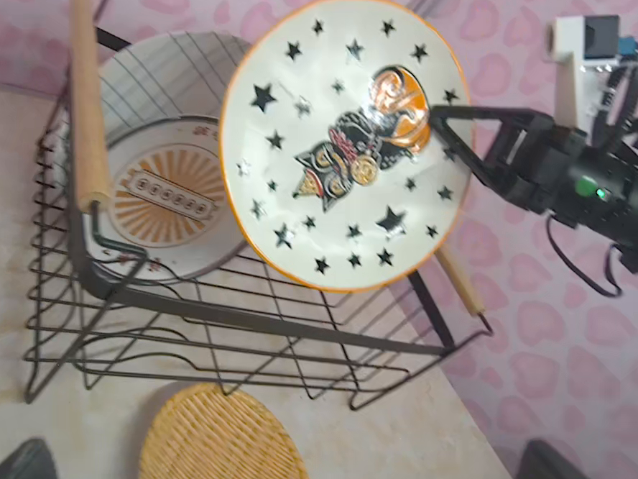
1. Using depth, how far is the spot at column 39, row 316 from the spot at column 568, row 29?
46.8 cm.
2. Using depth, how far is the spot at column 437, row 98 from the spot at column 456, row 78?
2.0 cm.
3. Using depth, how far is the spot at column 342, row 32 from the spot at column 600, row 415?
70.9 cm.
4. What's the camera's distance to the spot at column 613, row 85?
38.1 cm.
5. If I'm looking through this camera, how far away is the spot at column 456, row 78?
39.7 cm.
